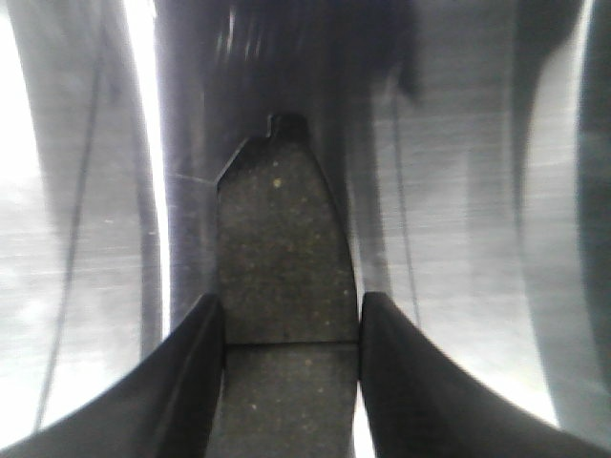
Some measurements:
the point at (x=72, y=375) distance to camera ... 7 inches
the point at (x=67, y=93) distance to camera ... 6 inches
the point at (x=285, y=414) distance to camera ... 4 inches
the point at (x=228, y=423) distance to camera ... 4 inches
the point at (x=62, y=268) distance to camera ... 6 inches
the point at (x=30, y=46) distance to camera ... 6 inches
